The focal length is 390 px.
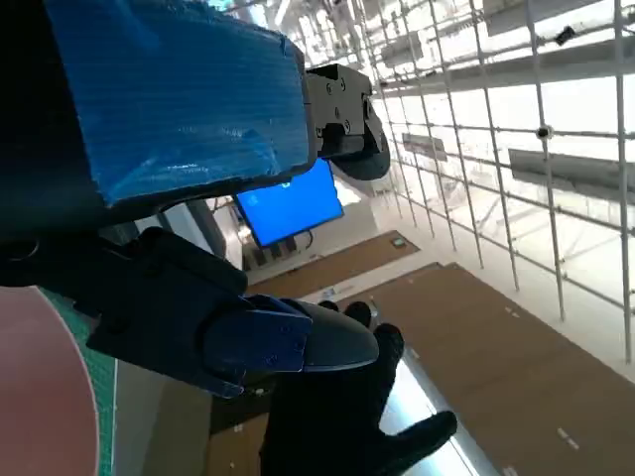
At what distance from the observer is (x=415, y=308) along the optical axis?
3313mm

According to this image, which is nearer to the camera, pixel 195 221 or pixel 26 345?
pixel 26 345

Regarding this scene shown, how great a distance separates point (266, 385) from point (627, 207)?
8.863 ft

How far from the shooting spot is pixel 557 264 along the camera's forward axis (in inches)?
119.96

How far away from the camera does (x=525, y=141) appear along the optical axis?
116.62 inches

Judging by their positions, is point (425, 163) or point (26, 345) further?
point (425, 163)

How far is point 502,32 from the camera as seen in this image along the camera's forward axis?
9.012 ft

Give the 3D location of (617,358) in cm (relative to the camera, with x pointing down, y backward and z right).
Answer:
(74.7, -243.8, 190.8)

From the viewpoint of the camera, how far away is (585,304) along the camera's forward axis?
2894mm

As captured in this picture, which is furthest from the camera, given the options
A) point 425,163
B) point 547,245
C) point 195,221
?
point 425,163

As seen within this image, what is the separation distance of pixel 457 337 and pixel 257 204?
215.0 cm

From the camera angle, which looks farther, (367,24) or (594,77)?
(367,24)

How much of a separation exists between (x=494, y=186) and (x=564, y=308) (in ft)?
3.935

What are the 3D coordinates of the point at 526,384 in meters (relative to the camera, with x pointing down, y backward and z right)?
(0.874, -2.344, 1.277)

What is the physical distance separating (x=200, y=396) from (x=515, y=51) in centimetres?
335.8

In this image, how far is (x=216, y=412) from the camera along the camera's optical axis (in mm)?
2865

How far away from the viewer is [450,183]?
4.204 metres

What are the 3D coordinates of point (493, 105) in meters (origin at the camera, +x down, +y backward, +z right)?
(-1.100, -3.148, 1.445)

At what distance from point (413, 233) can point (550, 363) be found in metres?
2.551

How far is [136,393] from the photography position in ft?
6.639

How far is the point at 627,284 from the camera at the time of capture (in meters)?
2.530

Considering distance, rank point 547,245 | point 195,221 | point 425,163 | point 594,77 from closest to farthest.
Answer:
1. point 195,221
2. point 594,77
3. point 547,245
4. point 425,163

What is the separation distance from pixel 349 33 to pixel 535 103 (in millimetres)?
2767
